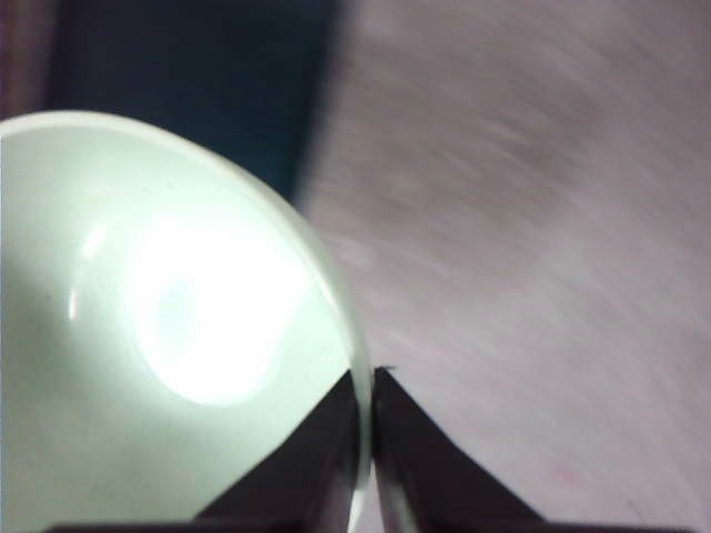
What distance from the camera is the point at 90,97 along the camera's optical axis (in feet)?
0.920

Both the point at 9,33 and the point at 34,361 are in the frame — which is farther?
the point at 9,33

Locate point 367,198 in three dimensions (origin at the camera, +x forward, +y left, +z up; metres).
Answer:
(0.265, -0.001, 0.035)

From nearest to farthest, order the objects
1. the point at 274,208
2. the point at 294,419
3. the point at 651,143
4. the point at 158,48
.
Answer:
the point at 274,208 < the point at 294,419 < the point at 651,143 < the point at 158,48

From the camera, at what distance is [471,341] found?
0.872 feet

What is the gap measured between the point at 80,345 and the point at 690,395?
0.889 feet

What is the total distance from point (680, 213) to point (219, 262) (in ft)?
0.702

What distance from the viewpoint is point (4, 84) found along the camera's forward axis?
0.959 ft

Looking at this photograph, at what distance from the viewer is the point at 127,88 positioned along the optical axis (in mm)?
276

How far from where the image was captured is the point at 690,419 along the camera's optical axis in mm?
252

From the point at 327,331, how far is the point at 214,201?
4.9cm

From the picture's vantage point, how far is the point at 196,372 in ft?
0.554

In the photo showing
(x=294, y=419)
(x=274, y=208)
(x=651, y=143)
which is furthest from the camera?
(x=651, y=143)

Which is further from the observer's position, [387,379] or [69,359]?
[69,359]

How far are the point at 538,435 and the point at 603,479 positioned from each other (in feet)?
0.129

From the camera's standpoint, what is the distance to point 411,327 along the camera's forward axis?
0.270 m

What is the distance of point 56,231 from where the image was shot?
0.150m

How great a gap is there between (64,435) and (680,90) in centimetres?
28.5

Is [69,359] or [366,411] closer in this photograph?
[366,411]

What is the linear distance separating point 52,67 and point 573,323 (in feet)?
1.032

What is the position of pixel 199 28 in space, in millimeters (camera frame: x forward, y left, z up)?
(265, 87, 124)

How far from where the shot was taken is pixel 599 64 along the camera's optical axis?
0.238m

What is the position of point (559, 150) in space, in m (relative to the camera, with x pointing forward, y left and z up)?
(0.246, -0.095, 0.056)
